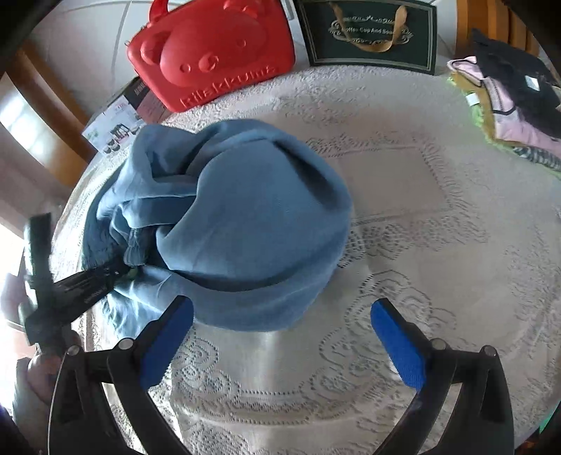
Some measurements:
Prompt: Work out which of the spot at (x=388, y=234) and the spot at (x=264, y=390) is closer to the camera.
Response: The spot at (x=264, y=390)

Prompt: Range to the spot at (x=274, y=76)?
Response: ~14.7 in

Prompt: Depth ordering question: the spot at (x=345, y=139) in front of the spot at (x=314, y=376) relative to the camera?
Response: No

